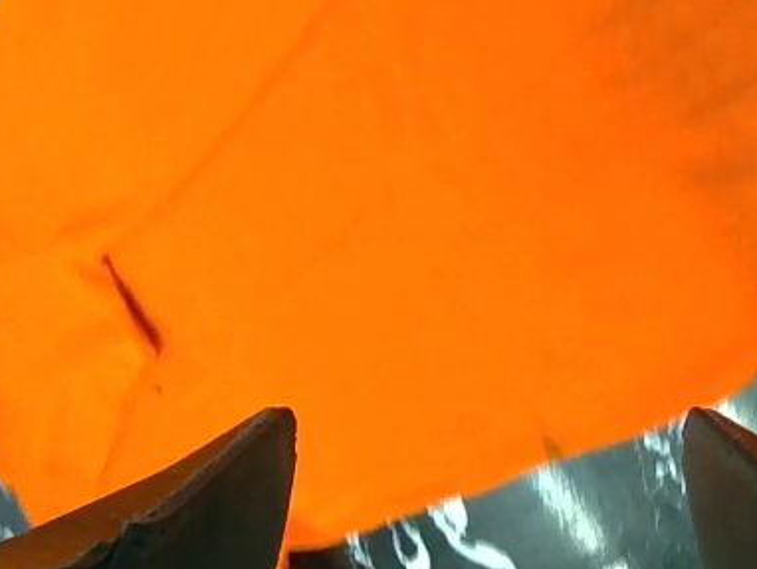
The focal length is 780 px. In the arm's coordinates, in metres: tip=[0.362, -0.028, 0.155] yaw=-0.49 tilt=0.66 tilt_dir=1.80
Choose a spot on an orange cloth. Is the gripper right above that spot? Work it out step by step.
Orange cloth: pixel (468, 151)
Spot straight below the gripper: (679, 238)
Offset right in the image ≈ -0.080 m
Offset up in the image ≈ 0.024 m
Image right, in the arm's axes = (cos(yaw), sin(yaw)) = (cos(-0.49), sin(-0.49)) = (0.882, -0.471)
Image up, in the arm's axes = (-sin(yaw), cos(yaw)) = (0.471, 0.882)
Move = offset right * image right + offset up * image up = -0.080 * (0.882, -0.471) + 0.024 * (0.471, 0.882) = (-0.059, 0.059) m
Goal = tip + move = (0.362, -0.028) + (-0.059, 0.059) = (0.303, 0.031) m
Length of the move = sqrt((-0.059)^2 + 0.059^2) = 0.083 m
Lined up (within 0.02 m)? 0.083 >= 0.02, so no
